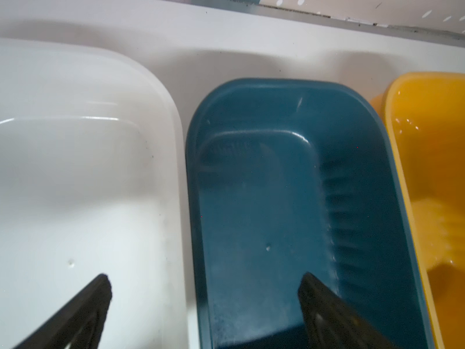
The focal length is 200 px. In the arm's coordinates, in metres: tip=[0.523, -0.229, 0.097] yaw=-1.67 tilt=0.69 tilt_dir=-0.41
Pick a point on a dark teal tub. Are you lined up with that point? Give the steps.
Dark teal tub: pixel (296, 204)
Where the gripper would land if lowered straight down: (195, 274)
Error right in the picture ≈ 0.117 m
Error up in the picture ≈ 0.037 m
Picture right, in the arm's axes = (cos(yaw), sin(yaw)) = (cos(-1.67), sin(-1.67)) = (-0.099, -0.995)
Picture up, in the arm's axes = (-sin(yaw), cos(yaw)) = (0.995, -0.099)
Move = error right * picture right + error up * picture up = 0.117 * (-0.099, -0.995) + 0.037 * (0.995, -0.099) = (0.025, -0.120) m
New position = tip + move = (0.523, -0.229) + (0.025, -0.120) = (0.548, -0.349) m
Distance to move = sqrt(0.025^2 + (-0.120)^2) = 0.123 m
Lined up (within 0.02 m)? 0.123 >= 0.02, so no
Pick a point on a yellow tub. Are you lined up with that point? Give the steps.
Yellow tub: pixel (430, 106)
Where the gripper would land if lowered straight down: (195, 274)
Error right in the picture ≈ 0.282 m
Error up in the picture ≈ 0.140 m
Picture right, in the arm's axes = (cos(yaw), sin(yaw)) = (cos(-1.67), sin(-1.67)) = (-0.099, -0.995)
Picture up, in the arm's axes = (-sin(yaw), cos(yaw)) = (0.995, -0.099)
Move = error right * picture right + error up * picture up = 0.282 * (-0.099, -0.995) + 0.140 * (0.995, -0.099) = (0.111, -0.294) m
New position = tip + move = (0.523, -0.229) + (0.111, -0.294) = (0.634, -0.523) m
Distance to move = sqrt(0.111^2 + (-0.294)^2) = 0.314 m
Lined up (within 0.02 m)? 0.314 >= 0.02, so no
